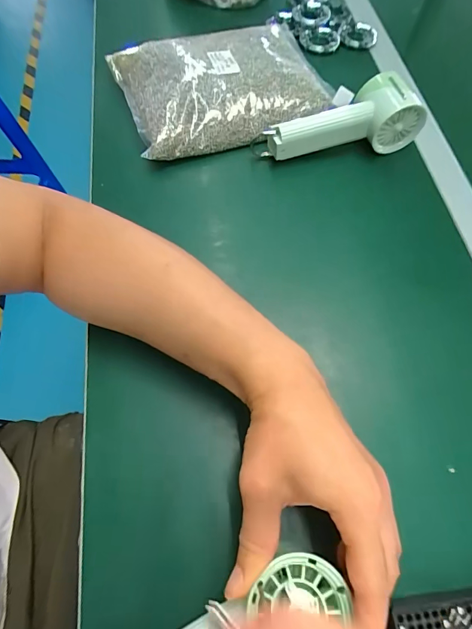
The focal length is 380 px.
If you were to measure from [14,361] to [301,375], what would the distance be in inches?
44.13

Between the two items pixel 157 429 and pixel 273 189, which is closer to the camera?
pixel 157 429

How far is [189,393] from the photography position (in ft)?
1.081

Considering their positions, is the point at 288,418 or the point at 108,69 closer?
the point at 288,418

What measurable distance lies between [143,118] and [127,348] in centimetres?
28.4

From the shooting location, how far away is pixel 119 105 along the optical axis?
1.549 ft

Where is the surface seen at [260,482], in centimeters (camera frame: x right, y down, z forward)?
(1.4, 9.9, 22.0)

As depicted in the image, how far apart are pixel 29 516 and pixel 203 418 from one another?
23.5cm

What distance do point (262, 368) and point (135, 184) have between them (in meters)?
0.375

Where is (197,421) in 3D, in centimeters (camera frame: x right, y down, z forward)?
(-3.4, 9.3, 32.8)

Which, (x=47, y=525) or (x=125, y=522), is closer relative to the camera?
(x=125, y=522)

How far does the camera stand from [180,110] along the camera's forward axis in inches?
16.79

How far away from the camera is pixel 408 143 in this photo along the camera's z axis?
0.455 metres

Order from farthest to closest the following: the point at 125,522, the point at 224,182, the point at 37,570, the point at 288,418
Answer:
the point at 224,182, the point at 37,570, the point at 125,522, the point at 288,418

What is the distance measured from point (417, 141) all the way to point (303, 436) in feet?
1.294

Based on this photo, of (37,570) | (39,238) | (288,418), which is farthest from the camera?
(37,570)

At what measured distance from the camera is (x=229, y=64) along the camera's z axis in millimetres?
448

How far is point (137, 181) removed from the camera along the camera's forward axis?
50.6 cm

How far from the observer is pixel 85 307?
308 mm

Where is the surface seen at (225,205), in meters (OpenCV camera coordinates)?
(-0.014, -0.148, 0.513)

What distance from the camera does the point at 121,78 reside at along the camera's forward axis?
471 mm

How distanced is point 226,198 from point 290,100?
0.137 metres

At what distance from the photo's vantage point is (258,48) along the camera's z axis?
47.8cm
